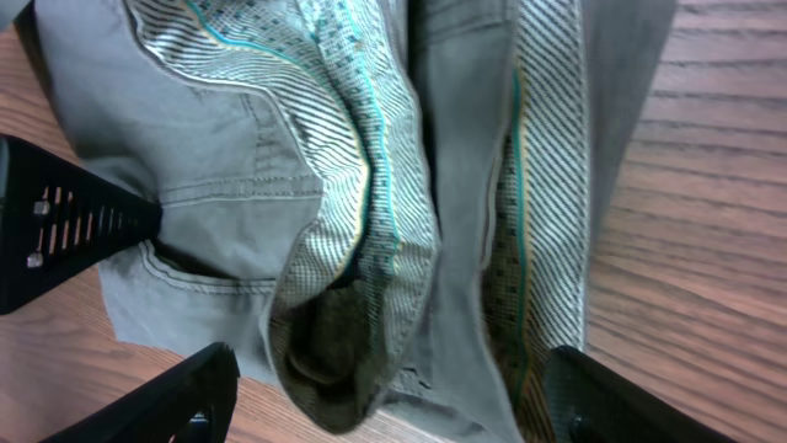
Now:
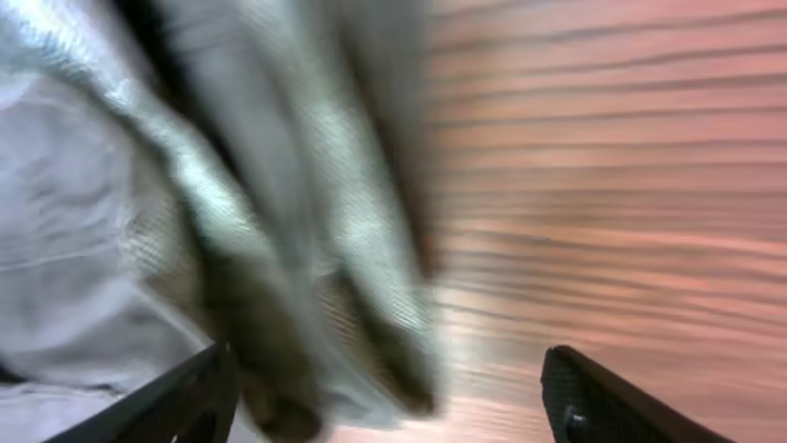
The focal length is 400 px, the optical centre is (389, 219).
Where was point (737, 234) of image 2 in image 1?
out of view
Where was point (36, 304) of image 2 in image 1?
[221, 237]
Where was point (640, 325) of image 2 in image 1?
out of view
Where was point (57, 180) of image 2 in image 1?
[280, 137]
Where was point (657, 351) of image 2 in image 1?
out of view
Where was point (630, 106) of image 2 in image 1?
out of view
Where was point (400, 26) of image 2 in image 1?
[632, 66]
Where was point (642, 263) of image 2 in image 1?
out of view
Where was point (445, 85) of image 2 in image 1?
[661, 129]
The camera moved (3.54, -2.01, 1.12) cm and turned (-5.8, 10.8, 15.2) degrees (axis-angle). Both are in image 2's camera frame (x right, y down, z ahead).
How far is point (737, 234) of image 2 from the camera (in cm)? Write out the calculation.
Match in image 1: out of view, so can't triangulate
Depth ~ 14.4 cm
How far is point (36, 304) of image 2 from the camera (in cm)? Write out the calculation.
Match in image 1: (221, 237)
Lens distortion: small
Without the rotation = (221, 237) rotated by (5.8, -10.8, -15.2) degrees = (132, 255)
Shift in x = 132 - 36 = 96 px
Pixels from centre = 132 - 389 = -257 px
Depth = (focal length * move right - pixels from centre * move ahead) / shift = (400 * 3.54 - (-257) * 1.12) / 96 = (1416 - (-287.84)) / 96 = 1703.84 / 96 = 17.7 cm
